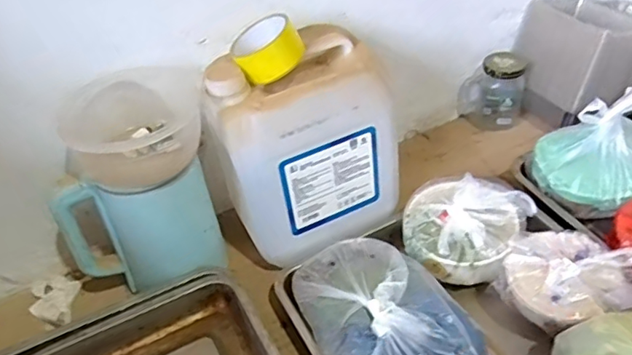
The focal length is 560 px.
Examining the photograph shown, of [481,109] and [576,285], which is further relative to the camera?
[481,109]

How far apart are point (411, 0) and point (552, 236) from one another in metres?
0.416

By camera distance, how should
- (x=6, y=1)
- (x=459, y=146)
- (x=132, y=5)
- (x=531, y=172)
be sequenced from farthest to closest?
(x=459, y=146) → (x=531, y=172) → (x=132, y=5) → (x=6, y=1)

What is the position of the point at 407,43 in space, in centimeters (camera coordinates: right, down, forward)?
(15.0, -22.1, 91.9)

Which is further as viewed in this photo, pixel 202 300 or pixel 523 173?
pixel 523 173

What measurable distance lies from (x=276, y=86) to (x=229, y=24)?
0.411ft

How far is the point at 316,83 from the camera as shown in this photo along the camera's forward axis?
27.02 inches

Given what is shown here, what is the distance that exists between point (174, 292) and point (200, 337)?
67 mm

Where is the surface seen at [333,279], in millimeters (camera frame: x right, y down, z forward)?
(22, 131, 715)

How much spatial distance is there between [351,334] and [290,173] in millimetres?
210

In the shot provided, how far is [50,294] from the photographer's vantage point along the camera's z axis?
0.827 metres

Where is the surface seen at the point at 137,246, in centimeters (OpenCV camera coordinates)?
(-24.2, 9.4, 75.6)

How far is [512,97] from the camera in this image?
3.212ft

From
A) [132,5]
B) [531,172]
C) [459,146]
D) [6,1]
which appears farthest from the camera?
[459,146]

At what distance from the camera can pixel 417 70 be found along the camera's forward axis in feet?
3.127

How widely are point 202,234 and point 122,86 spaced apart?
22.3 cm

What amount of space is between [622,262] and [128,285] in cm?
66.5

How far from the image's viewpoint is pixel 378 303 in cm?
65.8

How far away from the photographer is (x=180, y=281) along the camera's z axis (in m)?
0.775

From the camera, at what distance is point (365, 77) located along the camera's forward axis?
685 mm

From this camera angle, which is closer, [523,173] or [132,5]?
[132,5]

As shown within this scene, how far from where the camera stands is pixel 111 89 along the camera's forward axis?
2.374 feet

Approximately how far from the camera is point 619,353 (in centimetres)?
58.8
